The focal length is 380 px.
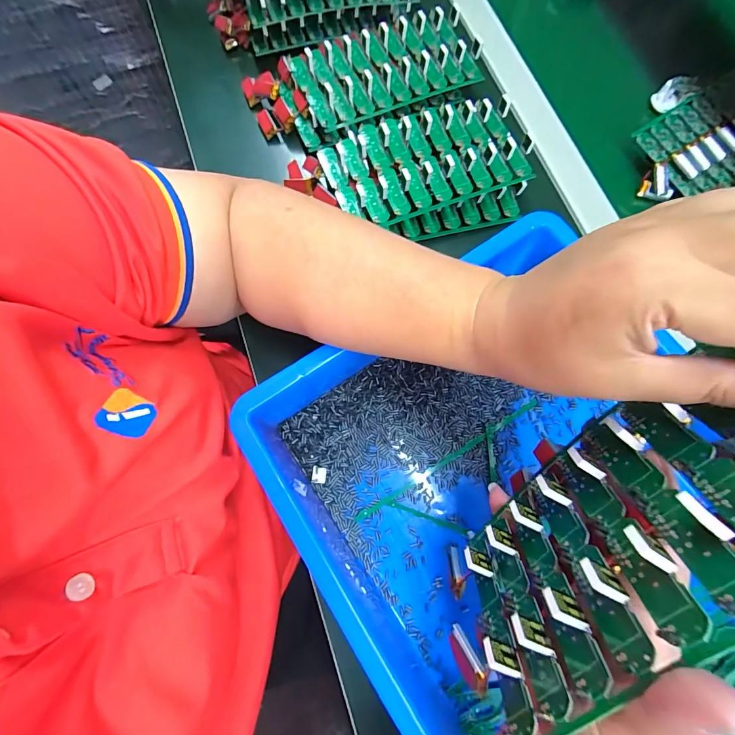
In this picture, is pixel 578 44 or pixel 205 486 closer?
pixel 205 486

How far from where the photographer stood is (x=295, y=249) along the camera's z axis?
0.236m

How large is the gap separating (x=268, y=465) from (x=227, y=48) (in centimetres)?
48.8

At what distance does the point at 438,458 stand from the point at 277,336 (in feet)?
0.593

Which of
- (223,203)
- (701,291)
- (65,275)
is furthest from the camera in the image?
(223,203)

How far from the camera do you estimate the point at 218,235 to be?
248mm

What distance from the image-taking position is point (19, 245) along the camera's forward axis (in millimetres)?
147

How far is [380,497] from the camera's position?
12.13 inches

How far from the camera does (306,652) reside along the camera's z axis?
0.440 meters

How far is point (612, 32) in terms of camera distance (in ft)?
1.678

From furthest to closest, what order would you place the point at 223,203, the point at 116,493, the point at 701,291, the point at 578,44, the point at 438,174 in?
1. the point at 578,44
2. the point at 438,174
3. the point at 223,203
4. the point at 116,493
5. the point at 701,291

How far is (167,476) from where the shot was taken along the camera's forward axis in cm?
20.8

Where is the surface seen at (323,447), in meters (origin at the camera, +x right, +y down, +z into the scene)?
(-0.037, 0.068, 0.316)

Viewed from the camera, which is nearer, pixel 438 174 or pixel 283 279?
pixel 283 279

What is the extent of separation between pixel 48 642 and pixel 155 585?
0.187 feet

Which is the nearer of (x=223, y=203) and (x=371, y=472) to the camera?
(x=223, y=203)

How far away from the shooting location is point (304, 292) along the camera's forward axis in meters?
0.233

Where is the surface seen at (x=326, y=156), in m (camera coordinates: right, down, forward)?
(-0.040, -0.204, 0.365)

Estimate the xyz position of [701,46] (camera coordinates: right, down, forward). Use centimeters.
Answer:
(52.7, -50.6, 59.9)

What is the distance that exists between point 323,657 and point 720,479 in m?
0.451

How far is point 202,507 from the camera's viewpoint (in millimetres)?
221

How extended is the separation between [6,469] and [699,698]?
0.245 m

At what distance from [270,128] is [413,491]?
394 mm
